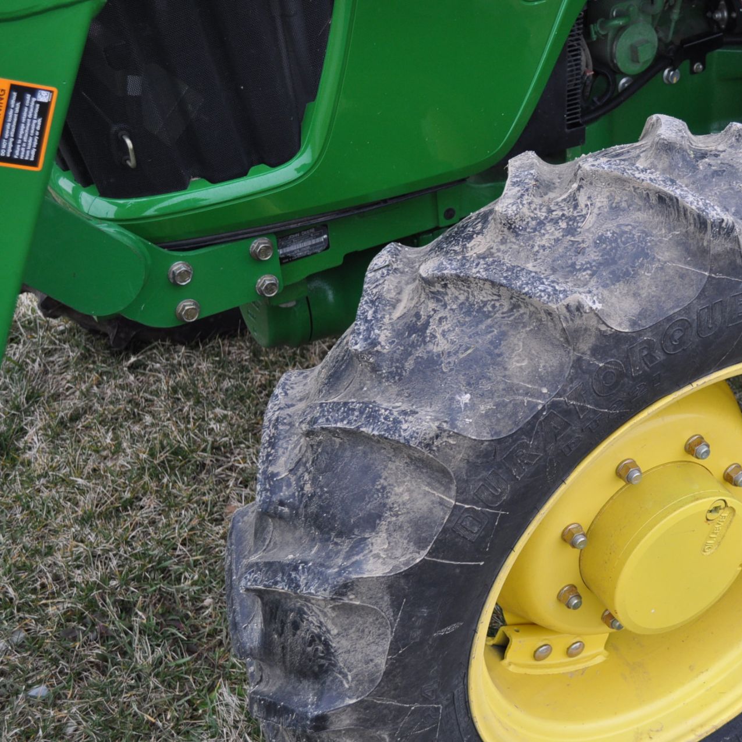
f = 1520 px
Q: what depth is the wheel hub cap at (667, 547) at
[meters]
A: 1.7 m
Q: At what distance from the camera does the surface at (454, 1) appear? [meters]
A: 1.6 m
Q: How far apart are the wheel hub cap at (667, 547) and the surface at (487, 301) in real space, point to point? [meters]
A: 0.4 m
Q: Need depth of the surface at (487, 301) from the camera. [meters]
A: 1.5 m
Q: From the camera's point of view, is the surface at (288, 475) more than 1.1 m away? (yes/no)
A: yes
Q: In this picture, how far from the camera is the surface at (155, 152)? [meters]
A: 1.7 m
